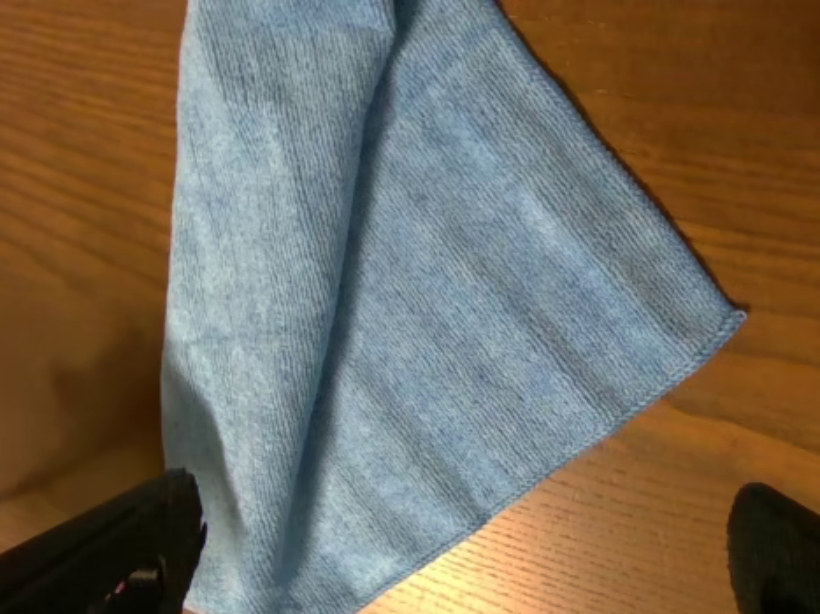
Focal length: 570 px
Can you tell me the distance from the gripper's fingers to the cloth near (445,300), in mm?
141 mm
